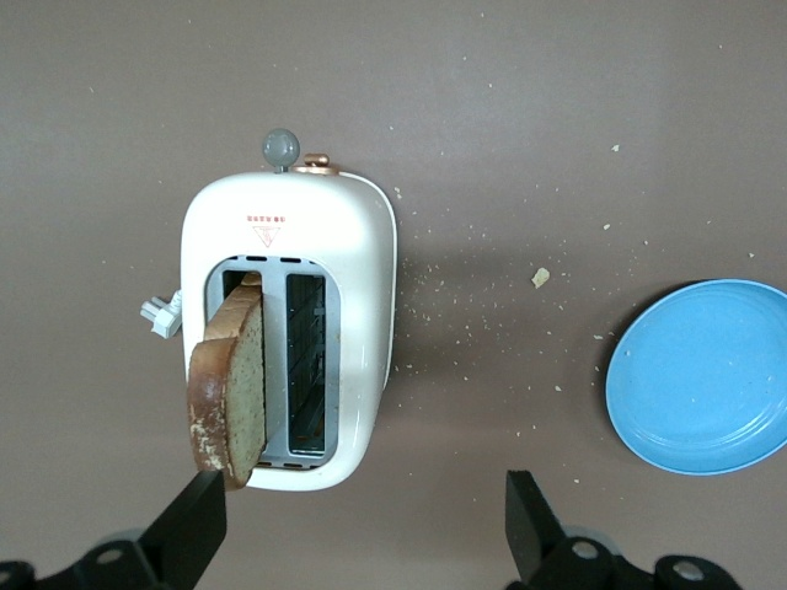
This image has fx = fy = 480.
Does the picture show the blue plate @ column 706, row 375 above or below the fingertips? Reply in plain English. In the picture, the blue plate @ column 706, row 375 is above the fingertips.
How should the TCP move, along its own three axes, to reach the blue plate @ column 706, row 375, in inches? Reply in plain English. In the tool frame, the offset from the fingertips to the blue plate @ column 706, row 375 is 12.3 inches to the right, 1.5 inches down and 11.6 inches forward.
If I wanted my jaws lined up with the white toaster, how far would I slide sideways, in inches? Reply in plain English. Laterally, the white toaster lies away from the gripper tips by 0.4 inches to the left.
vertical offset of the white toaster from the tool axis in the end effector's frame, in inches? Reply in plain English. In the wrist view, the vertical jog that puts the tool tip in line with the white toaster is 2.7 inches up.
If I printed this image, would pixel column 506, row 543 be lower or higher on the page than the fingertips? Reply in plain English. In the image, pixel column 506, row 543 appears lower than the fingertips.
